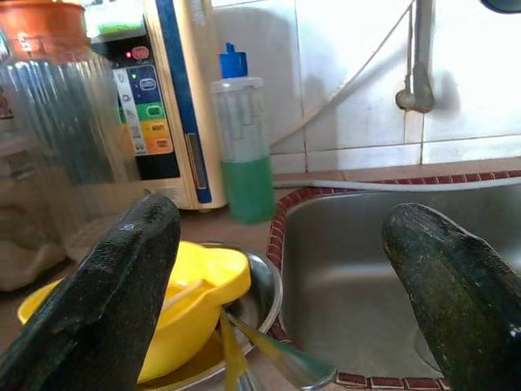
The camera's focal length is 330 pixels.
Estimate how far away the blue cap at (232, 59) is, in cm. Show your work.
Real span ≈ 3.4 cm
Edge pixels: (231, 44), (235, 77)
Span in the image = √((235 - 231)² + (77 - 44)²) = 33 px
Distance from the camera = focal length · real span / span in the image = 330 · 3.4 / 33 = 34.0 cm
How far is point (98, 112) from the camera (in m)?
0.315
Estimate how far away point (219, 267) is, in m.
0.228
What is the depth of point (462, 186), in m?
0.442
